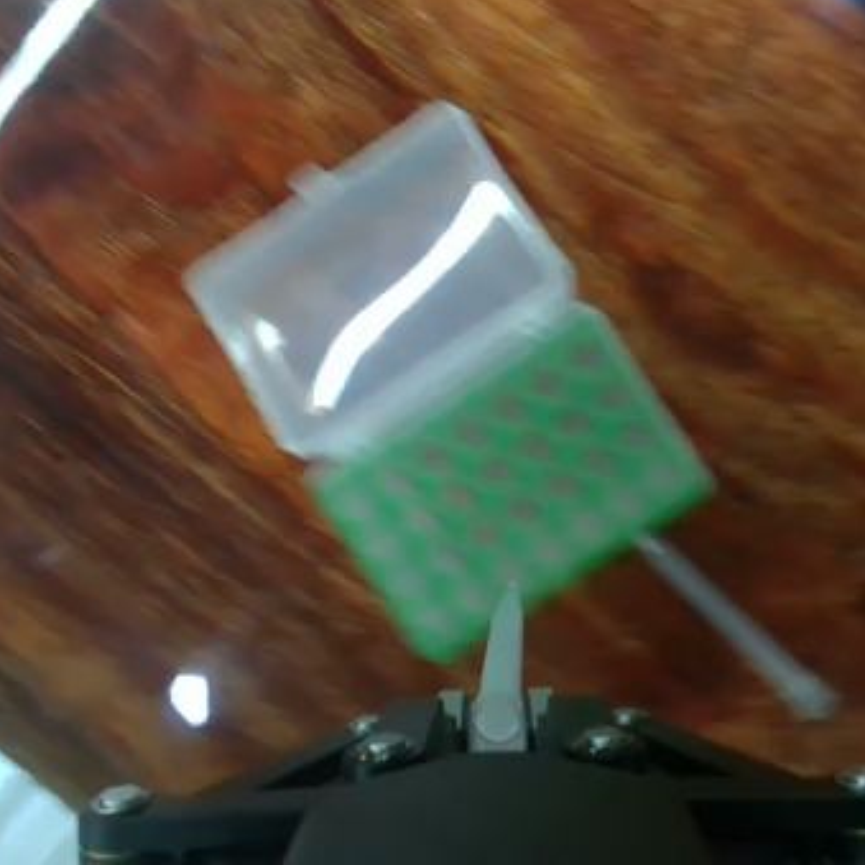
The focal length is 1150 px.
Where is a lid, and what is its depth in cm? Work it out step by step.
Position in the image: (386, 287)
Edges: (239, 373), (516, 195)
Size in the image = √((516 - 239)² + (373 - 195)²) = 329 px
Real size ≈ 15.9 cm
Distance from the camera = focal length × real size / size in the image = 1150 × 15.9 / 329 = 55.6 cm
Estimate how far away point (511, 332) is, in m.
0.551
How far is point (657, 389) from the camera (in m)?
0.554
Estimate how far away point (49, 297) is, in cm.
55.9
